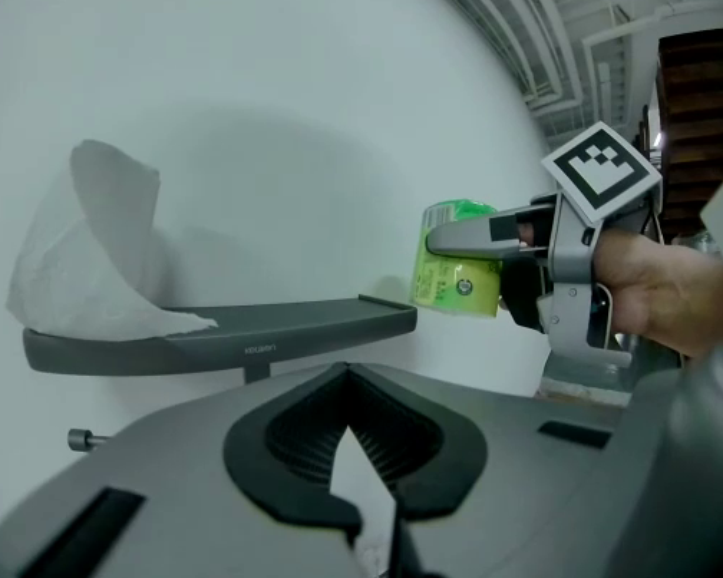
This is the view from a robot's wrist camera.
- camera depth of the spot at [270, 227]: 19.9 cm
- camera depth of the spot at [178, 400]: 16.1 cm
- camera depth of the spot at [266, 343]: 11.7 cm
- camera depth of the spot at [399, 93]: 28.2 cm
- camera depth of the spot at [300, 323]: 13.8 cm
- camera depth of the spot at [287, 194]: 20.4 cm
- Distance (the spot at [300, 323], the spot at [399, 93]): 39.7 cm
